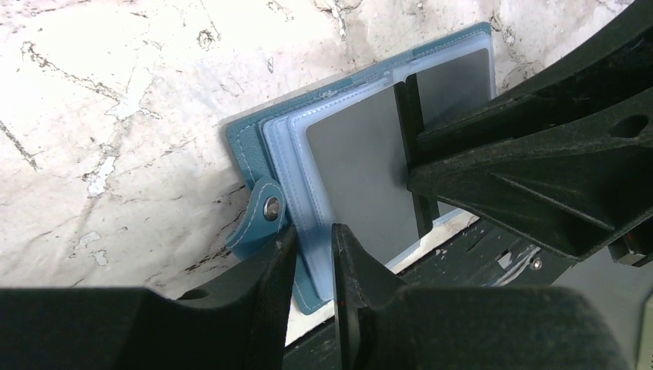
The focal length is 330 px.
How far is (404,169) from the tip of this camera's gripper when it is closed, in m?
0.06

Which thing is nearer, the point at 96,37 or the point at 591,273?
the point at 96,37

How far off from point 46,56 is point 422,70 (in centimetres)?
14.6

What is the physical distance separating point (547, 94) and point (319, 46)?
0.315ft

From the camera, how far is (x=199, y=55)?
0.12 meters

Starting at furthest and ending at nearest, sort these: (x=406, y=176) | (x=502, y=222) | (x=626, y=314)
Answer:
(x=626, y=314), (x=406, y=176), (x=502, y=222)

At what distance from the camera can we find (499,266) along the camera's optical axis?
0.27 m

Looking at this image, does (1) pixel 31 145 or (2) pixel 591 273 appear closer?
(1) pixel 31 145

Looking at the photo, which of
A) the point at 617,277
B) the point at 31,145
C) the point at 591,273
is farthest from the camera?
the point at 617,277

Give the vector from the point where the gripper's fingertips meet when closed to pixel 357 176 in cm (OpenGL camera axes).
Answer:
(2.0, 2.4, -0.7)

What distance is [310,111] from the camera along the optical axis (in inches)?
5.32

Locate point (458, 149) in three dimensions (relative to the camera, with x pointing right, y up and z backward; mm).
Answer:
(64, 20, -166)

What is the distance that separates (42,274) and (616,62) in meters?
0.22

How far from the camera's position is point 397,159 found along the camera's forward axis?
16.7 cm

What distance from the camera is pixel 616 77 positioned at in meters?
0.13

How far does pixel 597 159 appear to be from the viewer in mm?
121

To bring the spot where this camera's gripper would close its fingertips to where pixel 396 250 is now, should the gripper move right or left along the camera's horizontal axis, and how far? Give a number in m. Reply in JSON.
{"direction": "right", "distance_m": 0.043}

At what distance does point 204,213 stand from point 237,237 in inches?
0.76

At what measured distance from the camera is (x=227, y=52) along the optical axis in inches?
4.80

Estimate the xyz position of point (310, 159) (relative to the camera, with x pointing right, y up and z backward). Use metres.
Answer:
(-0.008, 0.012, -0.140)

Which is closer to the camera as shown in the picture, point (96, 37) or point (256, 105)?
point (96, 37)

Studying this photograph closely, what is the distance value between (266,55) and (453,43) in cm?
10.1

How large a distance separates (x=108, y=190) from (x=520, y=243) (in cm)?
29.0

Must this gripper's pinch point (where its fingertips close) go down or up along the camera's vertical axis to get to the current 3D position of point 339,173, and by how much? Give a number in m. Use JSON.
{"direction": "up", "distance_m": 0.026}

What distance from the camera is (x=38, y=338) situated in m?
0.03

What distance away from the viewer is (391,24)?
0.16m

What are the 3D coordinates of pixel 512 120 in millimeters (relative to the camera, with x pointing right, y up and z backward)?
(81, 30, -147)
